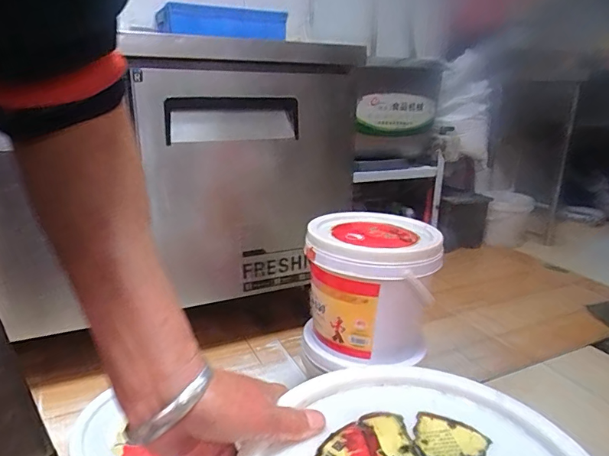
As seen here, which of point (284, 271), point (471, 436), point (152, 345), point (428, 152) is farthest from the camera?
point (428, 152)

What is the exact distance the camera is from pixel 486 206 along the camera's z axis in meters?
1.991

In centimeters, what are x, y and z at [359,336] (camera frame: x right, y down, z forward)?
(9.5, 18.8, 78.0)

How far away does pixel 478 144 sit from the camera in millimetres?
1898

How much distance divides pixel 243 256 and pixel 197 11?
0.902 m

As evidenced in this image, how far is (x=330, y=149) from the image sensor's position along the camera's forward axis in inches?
50.79

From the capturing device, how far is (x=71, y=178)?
0.303 metres

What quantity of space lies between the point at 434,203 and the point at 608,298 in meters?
0.723

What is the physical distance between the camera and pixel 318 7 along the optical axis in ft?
5.739

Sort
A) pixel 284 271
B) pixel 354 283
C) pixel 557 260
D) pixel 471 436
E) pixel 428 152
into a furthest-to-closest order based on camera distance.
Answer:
pixel 557 260, pixel 428 152, pixel 284 271, pixel 354 283, pixel 471 436

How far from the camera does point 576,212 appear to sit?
2296 millimetres

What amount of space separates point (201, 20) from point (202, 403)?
1507mm

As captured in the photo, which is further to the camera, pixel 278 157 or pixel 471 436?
pixel 278 157

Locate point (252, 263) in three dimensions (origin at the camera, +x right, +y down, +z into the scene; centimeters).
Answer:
(-13.7, 9.4, 119.1)

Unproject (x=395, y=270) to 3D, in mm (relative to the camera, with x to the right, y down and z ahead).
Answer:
(151, 70, 740)

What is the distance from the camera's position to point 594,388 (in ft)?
3.628

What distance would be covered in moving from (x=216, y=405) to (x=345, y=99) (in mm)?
1092

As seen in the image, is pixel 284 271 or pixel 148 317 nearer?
pixel 148 317

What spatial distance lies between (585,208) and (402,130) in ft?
3.771

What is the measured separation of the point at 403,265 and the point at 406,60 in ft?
5.316

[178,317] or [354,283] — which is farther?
[354,283]

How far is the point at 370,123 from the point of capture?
168.1 centimetres

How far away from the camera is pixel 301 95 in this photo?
1.309 meters
